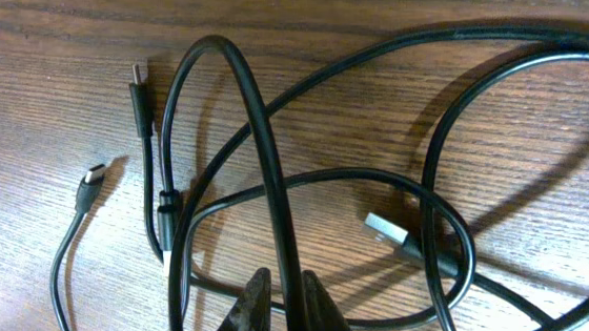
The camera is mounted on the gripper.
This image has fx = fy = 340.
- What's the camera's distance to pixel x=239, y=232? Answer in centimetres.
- It's 13.6 centimetres away.
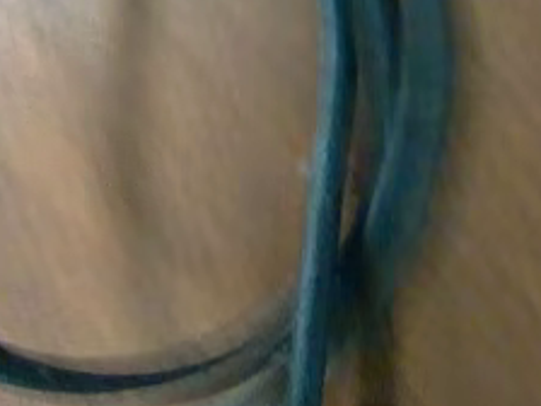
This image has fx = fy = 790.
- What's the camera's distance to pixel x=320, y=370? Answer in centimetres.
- It's 9.4 centimetres away.
